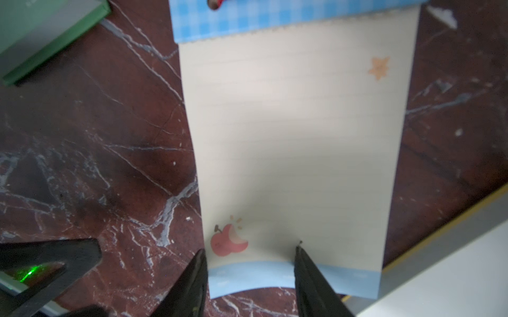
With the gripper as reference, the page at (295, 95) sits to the right.
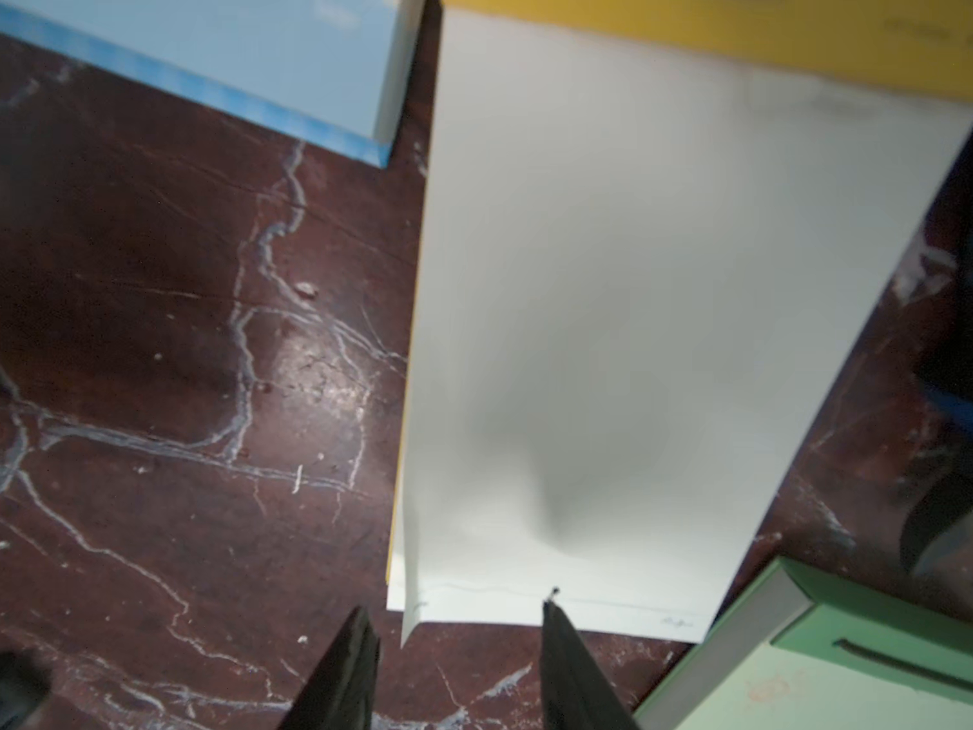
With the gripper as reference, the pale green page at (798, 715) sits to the right.
